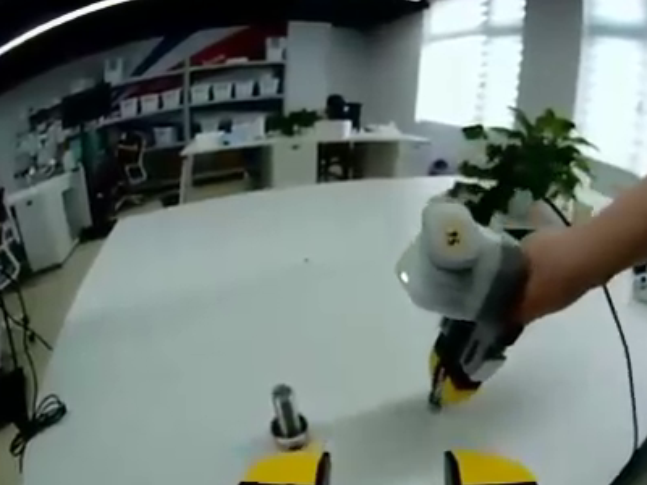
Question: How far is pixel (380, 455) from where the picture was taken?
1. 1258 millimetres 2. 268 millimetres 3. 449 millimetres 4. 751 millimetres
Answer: 2

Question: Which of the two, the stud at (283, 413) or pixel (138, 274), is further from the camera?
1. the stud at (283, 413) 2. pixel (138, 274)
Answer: 2

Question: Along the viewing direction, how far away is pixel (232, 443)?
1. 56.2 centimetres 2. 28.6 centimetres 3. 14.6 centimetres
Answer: 2

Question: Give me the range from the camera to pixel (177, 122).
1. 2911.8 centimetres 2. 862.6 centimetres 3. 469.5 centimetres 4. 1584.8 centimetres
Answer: 3

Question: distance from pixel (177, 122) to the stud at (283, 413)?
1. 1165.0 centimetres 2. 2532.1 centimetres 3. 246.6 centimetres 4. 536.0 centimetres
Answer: 4

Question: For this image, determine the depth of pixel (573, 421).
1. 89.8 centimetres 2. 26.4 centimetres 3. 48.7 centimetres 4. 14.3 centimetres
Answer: 2

